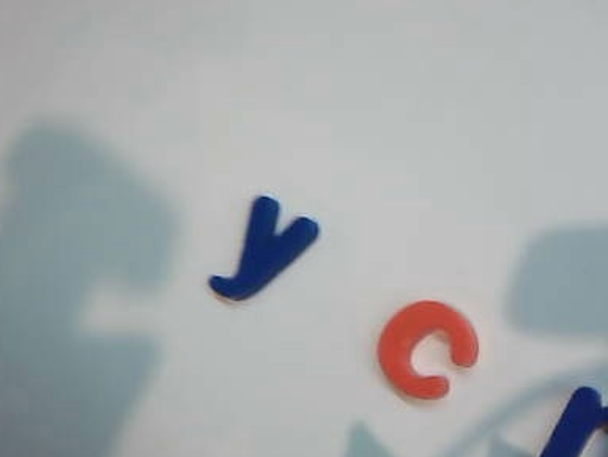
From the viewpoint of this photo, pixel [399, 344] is 178 mm away.
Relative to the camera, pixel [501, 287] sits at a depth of 173 mm.
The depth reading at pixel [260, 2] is 235 mm.
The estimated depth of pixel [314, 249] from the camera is 200 mm.
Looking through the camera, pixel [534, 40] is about 187 mm away.
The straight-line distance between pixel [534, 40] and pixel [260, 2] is 90 mm.
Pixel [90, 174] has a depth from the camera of 251 mm.
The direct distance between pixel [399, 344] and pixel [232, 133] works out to 89 mm.
